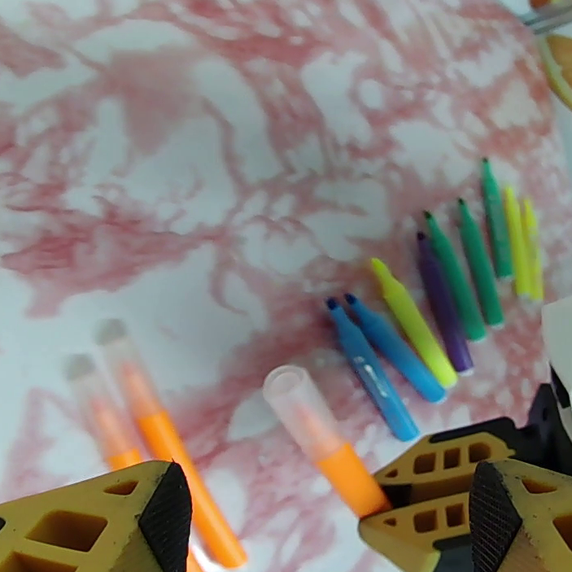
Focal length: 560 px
1. Turn this picture through a half turn: is the yellow pen at (411, 326) then on the left or right of it?
left
2. If the gripper shifted slightly left, as seen from its camera, would its distance to the yellow pen at (411, 326) become larger or smaller?
larger
